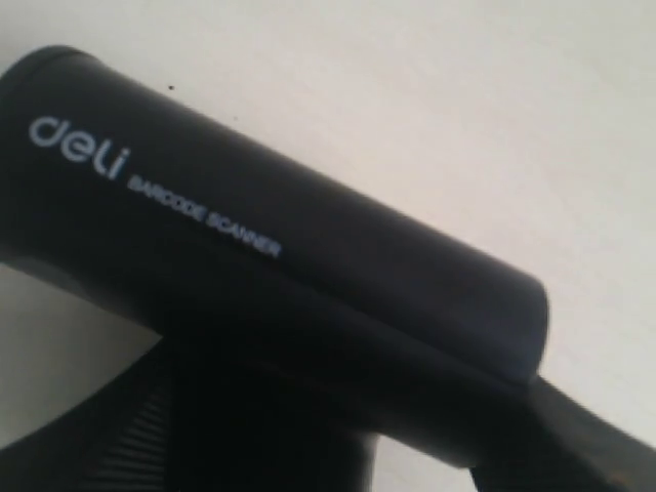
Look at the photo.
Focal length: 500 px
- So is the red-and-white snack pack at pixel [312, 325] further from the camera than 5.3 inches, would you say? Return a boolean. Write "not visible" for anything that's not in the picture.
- not visible
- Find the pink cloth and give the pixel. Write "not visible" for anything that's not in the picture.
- not visible
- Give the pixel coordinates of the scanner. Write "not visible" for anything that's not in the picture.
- [278, 267]
